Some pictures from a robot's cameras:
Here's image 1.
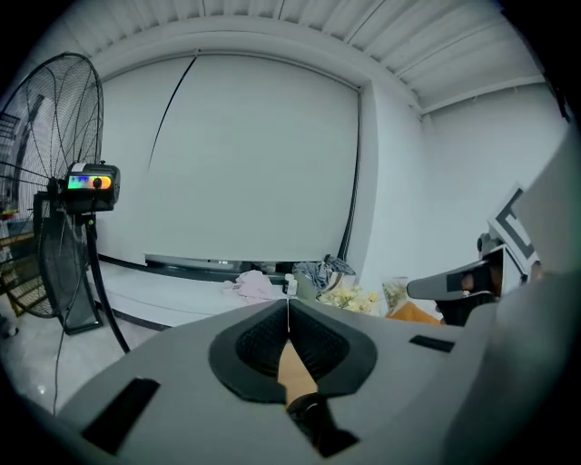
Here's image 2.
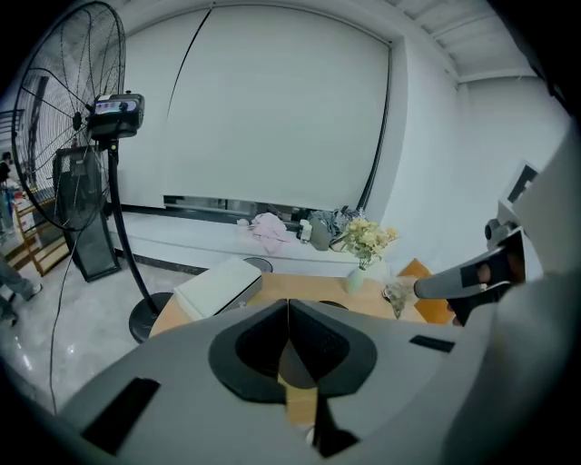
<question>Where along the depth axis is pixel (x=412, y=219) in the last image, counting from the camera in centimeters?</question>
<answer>around 95.9 cm</answer>
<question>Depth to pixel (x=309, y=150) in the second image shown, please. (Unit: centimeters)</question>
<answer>around 86.1 cm</answer>
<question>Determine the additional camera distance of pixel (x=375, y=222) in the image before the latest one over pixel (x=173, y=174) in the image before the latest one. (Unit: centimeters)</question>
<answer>around 22.2 cm</answer>
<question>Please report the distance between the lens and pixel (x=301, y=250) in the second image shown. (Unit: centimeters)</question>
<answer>around 96.8 cm</answer>
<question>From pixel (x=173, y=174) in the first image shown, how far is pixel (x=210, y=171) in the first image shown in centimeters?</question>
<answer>around 26.0 cm</answer>
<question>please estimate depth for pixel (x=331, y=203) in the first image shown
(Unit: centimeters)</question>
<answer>around 106.8 cm</answer>
